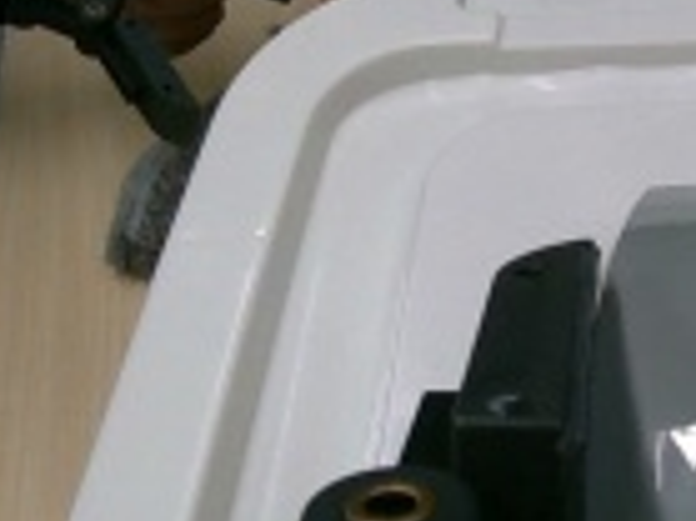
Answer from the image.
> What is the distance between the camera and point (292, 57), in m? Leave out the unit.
0.184
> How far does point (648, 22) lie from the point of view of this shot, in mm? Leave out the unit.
167
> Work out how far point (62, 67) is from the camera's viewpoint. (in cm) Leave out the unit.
58.1
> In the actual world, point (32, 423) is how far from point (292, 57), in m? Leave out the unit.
0.281
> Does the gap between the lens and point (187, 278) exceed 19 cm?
no
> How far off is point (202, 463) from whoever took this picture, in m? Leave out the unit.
0.120
